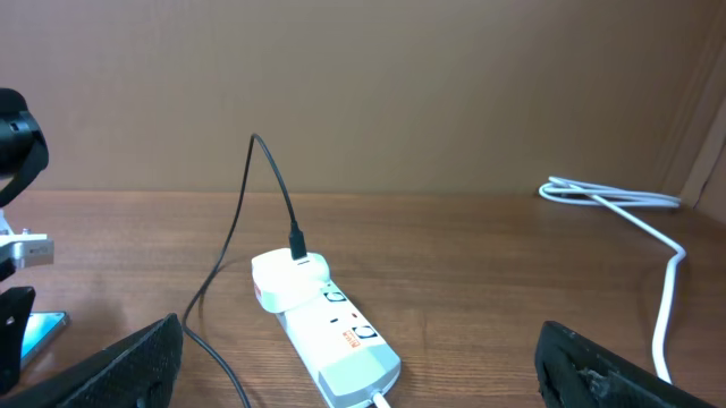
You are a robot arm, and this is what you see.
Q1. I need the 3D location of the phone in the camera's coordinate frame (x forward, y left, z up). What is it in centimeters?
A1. [34.5, 29.6, -11.3]

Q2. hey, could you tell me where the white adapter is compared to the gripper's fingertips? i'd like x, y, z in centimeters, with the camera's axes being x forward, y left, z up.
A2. [19.3, 0.5, -8.9]

